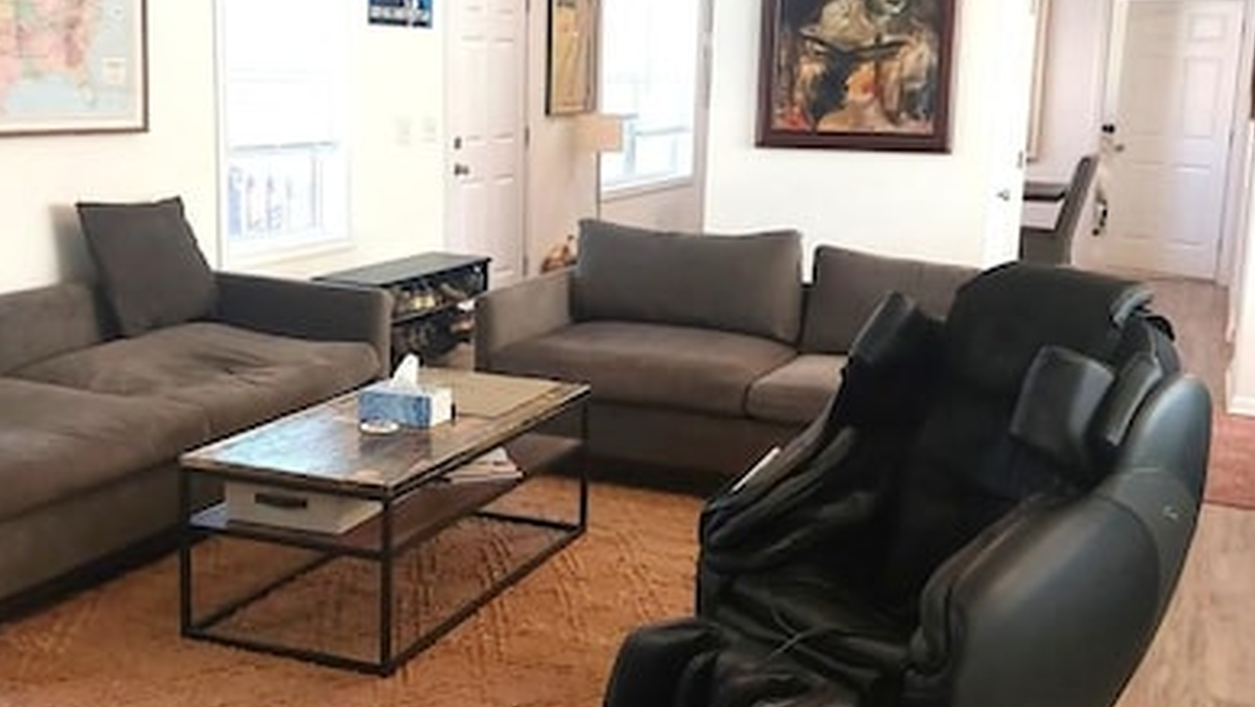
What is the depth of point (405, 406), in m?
3.762
